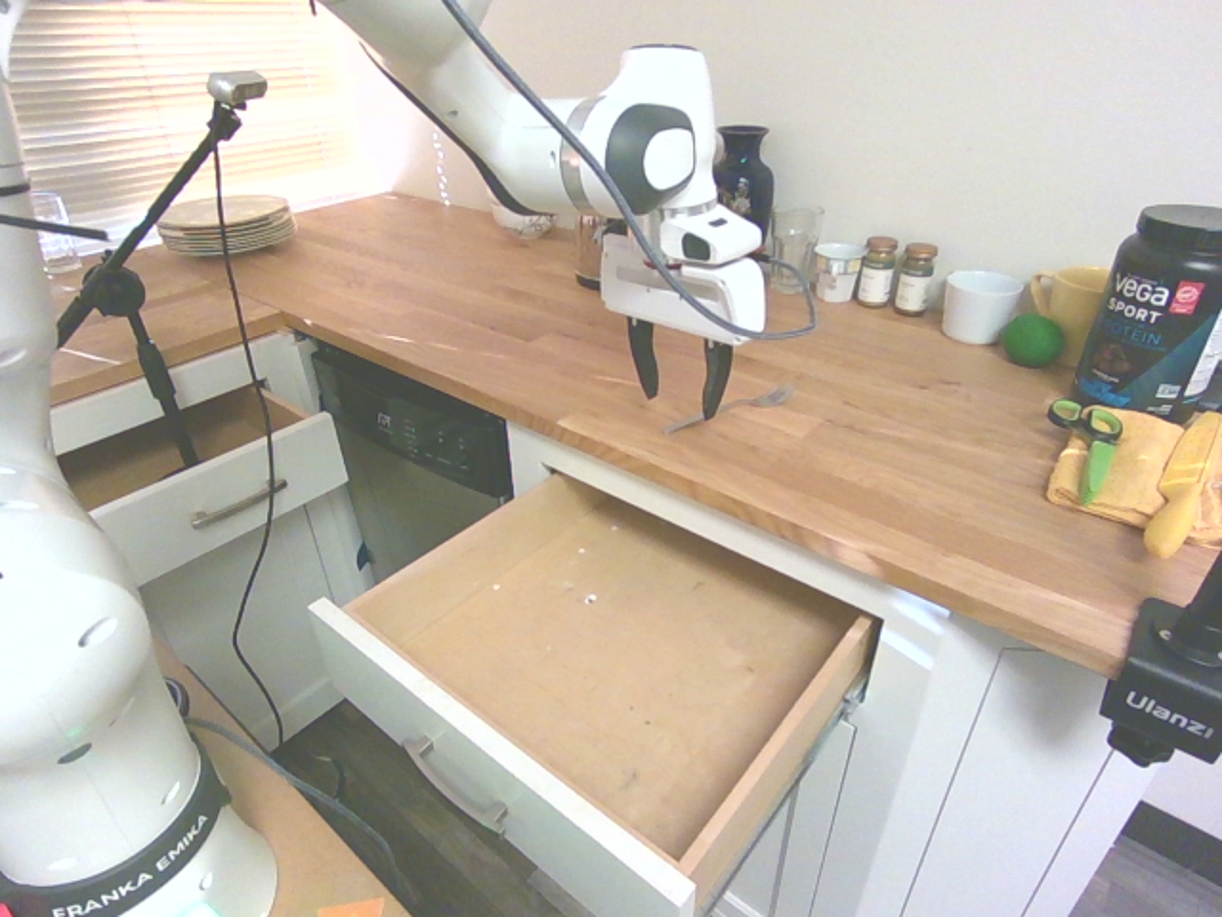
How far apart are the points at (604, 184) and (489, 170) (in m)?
0.119
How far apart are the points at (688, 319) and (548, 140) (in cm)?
21.7
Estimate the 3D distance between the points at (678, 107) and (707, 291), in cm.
16.2
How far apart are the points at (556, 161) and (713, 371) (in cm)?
25.6
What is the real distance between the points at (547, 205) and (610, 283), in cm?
16.6
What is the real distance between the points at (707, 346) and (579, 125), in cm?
24.6
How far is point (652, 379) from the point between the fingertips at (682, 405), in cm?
4.7
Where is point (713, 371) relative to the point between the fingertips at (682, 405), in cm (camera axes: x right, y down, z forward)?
2.4, -2.9, -7.2
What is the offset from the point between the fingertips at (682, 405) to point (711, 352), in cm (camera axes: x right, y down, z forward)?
2.0, -4.7, -8.1
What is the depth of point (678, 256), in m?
0.683
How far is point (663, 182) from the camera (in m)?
0.602
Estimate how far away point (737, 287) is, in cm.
66.7
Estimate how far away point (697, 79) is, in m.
0.629
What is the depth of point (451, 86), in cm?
56.0
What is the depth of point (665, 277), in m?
0.735
